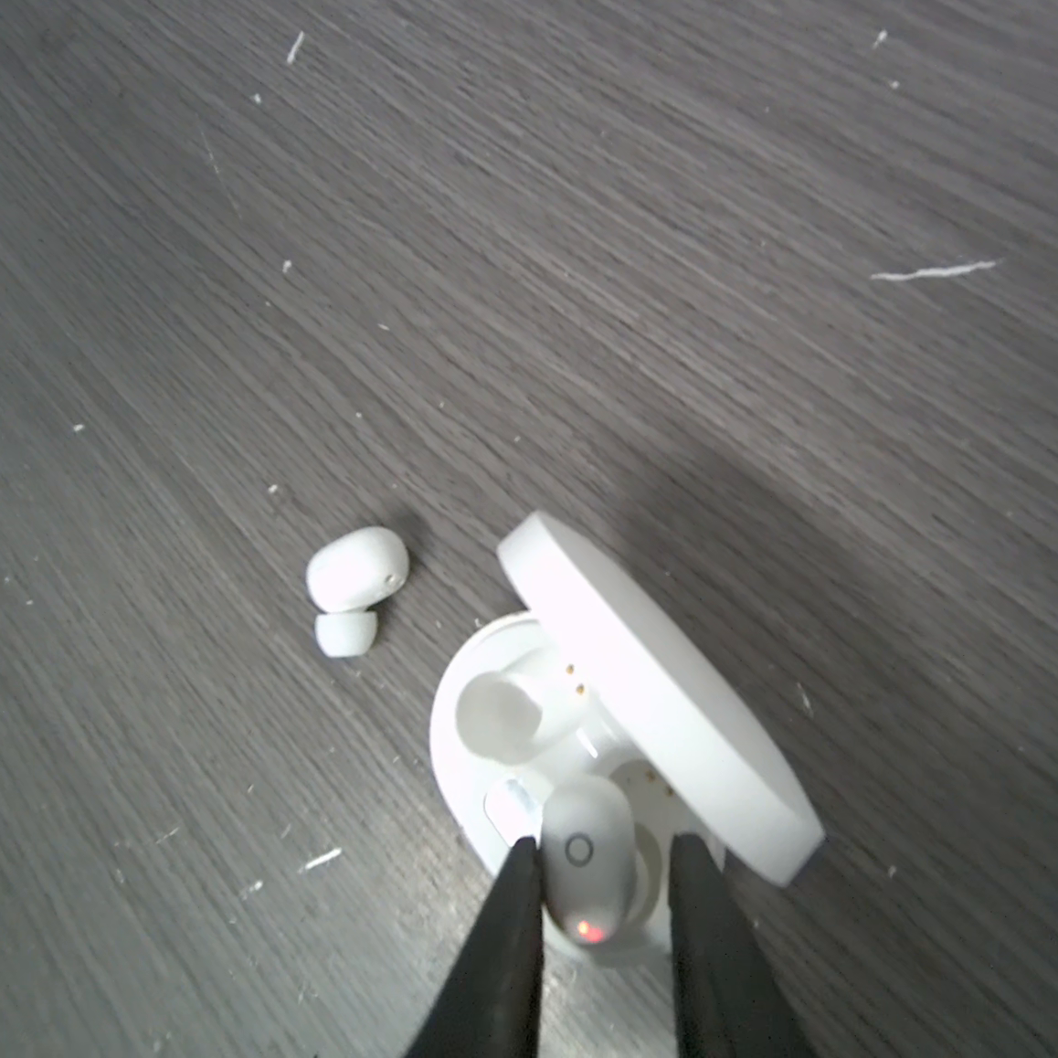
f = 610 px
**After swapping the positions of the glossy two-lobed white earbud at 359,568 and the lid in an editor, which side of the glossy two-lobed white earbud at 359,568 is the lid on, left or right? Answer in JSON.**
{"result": "left"}

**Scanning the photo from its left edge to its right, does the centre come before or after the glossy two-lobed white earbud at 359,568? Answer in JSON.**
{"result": "after"}

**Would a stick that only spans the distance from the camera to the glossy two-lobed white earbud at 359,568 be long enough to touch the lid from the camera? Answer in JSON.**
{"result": "yes"}

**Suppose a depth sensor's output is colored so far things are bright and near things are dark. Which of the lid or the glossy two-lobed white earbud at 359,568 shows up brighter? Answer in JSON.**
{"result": "the glossy two-lobed white earbud"}

